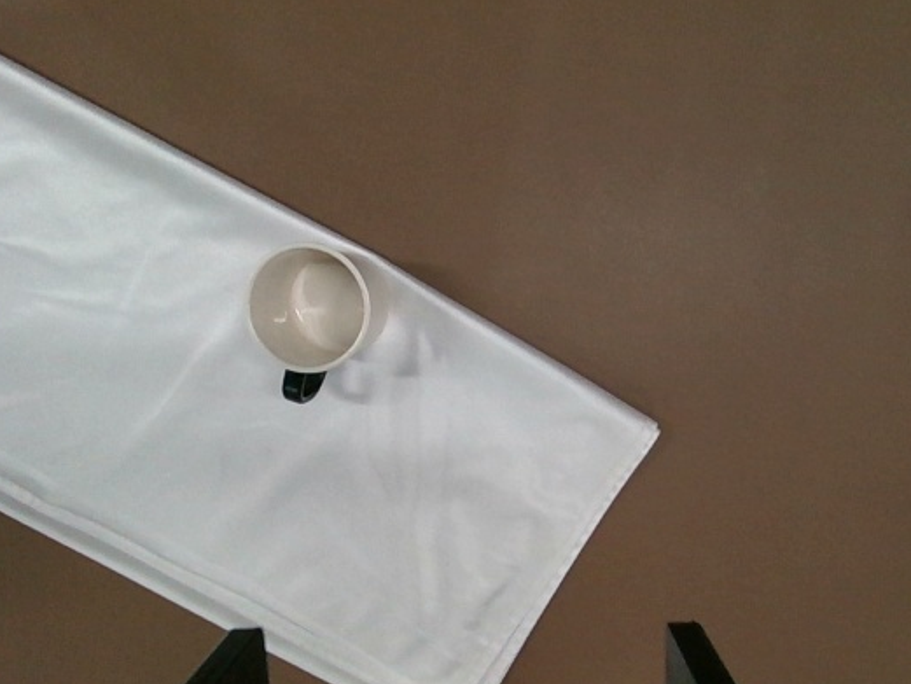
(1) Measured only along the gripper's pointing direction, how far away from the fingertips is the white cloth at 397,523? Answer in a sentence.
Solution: The forward distance from the fingertips along the tool axis to the white cloth at 397,523 is 16.7 inches.
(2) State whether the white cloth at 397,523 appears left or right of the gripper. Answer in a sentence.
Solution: Measured against the claw, the white cloth at 397,523 lies left.
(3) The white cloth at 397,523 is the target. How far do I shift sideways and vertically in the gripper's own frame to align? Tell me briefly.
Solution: Move 3.4 inches left and 4.3 inches down.
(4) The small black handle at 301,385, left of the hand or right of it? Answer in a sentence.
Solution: In this image, the small black handle at 301,385 sits on the gripper's left.
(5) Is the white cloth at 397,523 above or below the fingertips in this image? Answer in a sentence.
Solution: In the image, the white cloth at 397,523 is above the fingertips.
